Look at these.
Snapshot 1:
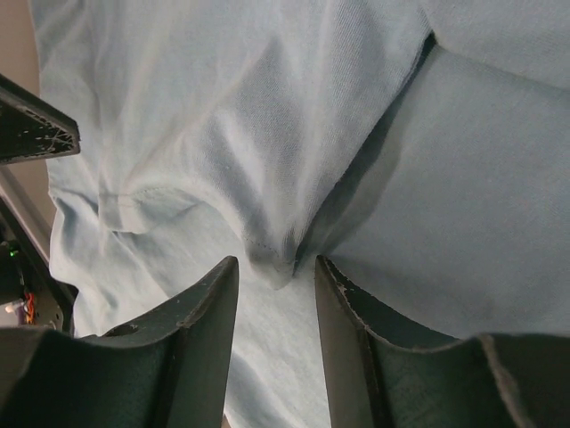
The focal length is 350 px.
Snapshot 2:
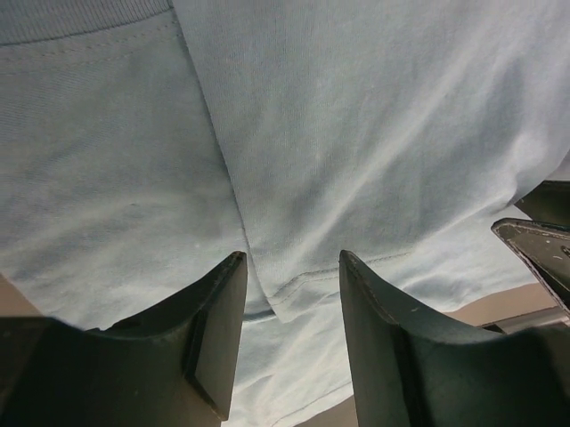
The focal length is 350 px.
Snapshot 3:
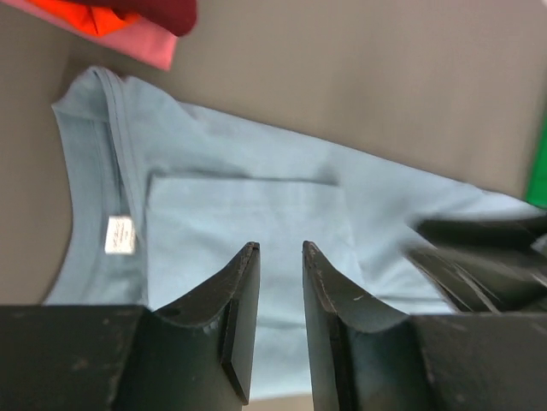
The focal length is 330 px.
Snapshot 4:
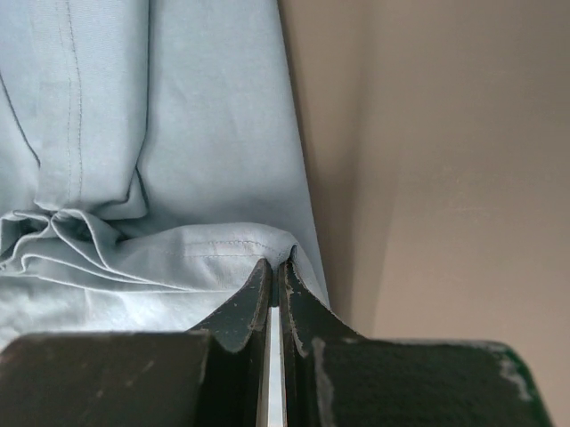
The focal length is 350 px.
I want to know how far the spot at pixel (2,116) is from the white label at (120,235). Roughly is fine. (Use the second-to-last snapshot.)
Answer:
0.10 m
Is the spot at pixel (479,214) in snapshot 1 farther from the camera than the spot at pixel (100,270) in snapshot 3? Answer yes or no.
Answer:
no
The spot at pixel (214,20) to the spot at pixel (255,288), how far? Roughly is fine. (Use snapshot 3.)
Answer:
0.21 m
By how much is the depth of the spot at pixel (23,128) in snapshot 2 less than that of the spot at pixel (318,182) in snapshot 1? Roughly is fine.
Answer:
0.03 m
